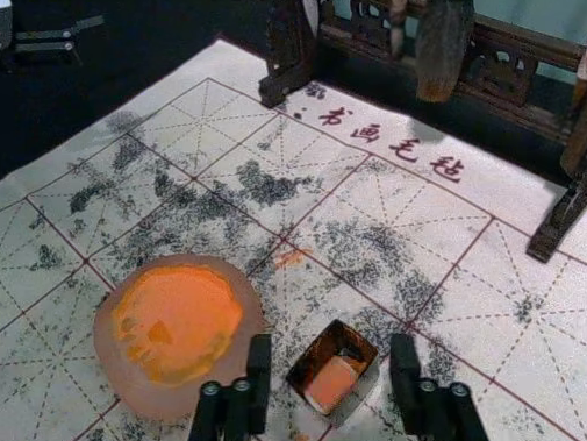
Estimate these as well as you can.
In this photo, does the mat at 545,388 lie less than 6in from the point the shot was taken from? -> no
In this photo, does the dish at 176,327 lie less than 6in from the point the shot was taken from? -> no
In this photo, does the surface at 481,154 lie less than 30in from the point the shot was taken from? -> yes
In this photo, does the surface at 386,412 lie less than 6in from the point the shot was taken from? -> no
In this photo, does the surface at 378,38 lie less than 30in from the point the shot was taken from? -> yes
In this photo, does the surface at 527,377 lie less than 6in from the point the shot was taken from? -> no
